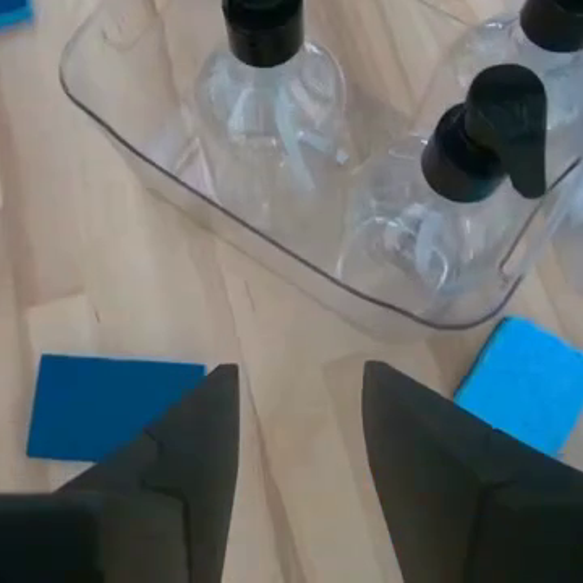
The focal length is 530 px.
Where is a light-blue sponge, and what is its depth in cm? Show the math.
Pixel: (527, 389)
Opposite edges: (480, 356), (580, 413)
Size in pixels = √((580 − 480)² + (413 − 356)²) = 115 px
Physical size ≈ 6.5 cm
Depth = focal length × physical size ÷ size in pixels = 530 × 6.5 ÷ 115 = 30.0 cm
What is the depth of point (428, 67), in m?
0.382
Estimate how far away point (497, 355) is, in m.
0.317
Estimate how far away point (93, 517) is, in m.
0.034
